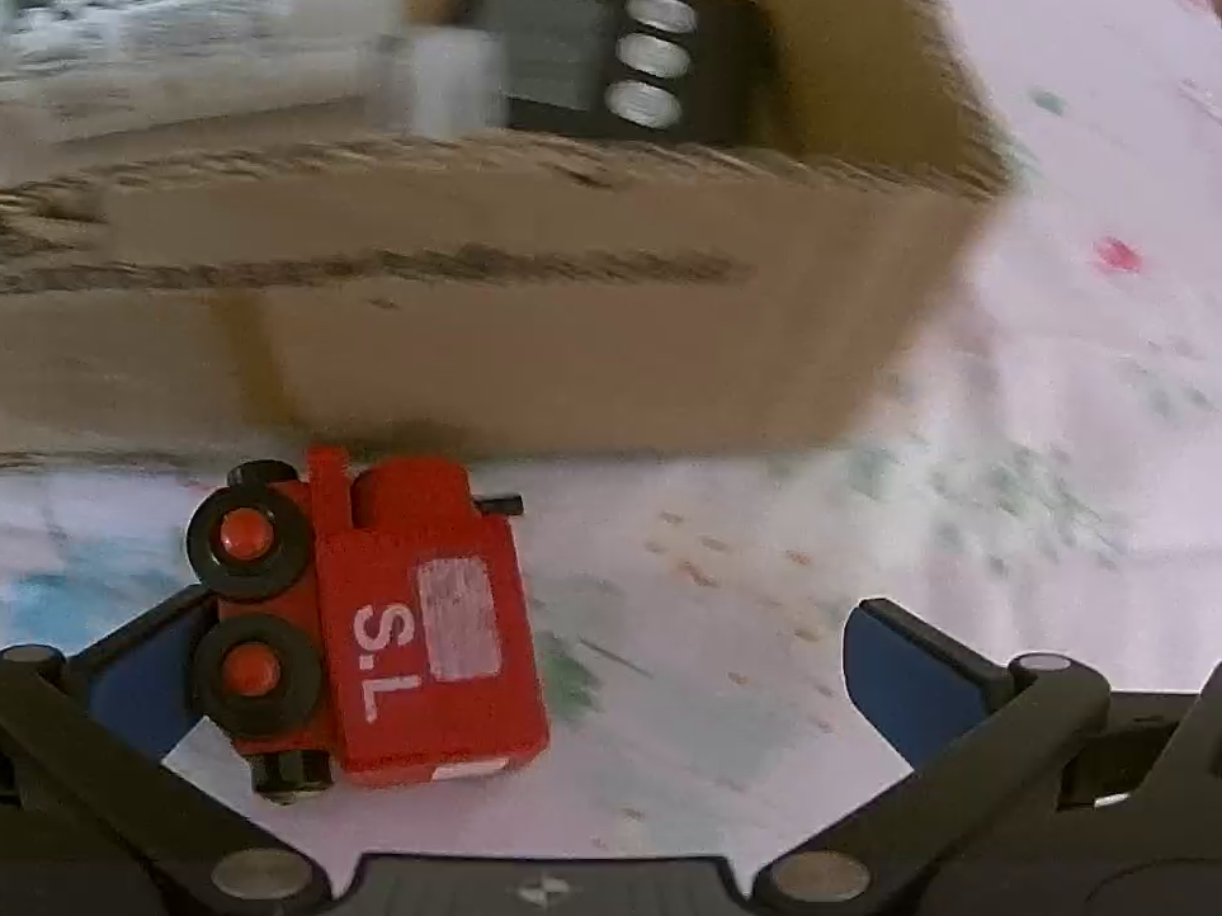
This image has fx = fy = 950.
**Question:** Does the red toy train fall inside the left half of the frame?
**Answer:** yes

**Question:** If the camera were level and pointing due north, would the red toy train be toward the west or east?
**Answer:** west

